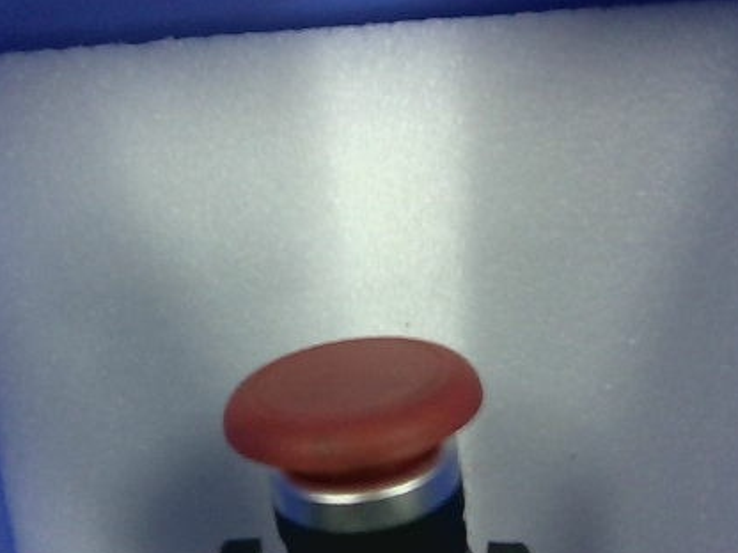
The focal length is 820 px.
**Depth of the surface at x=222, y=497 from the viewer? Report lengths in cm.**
16.9

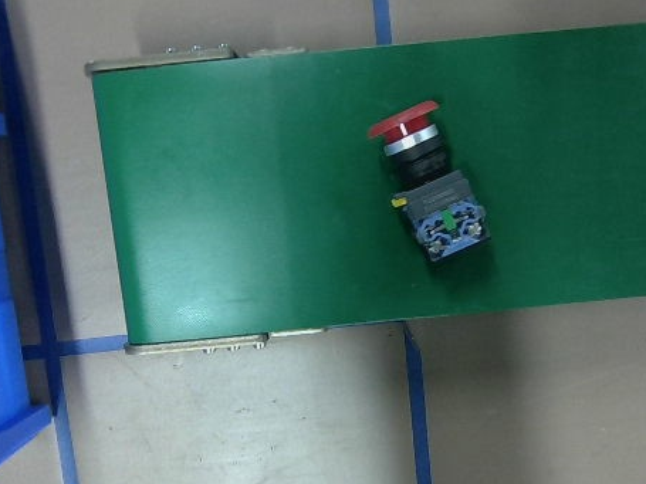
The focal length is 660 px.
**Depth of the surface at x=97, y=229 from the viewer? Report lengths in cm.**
45.4

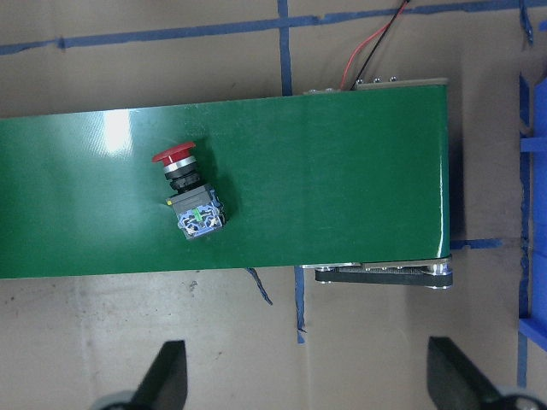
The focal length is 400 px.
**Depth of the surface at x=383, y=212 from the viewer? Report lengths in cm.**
34.9

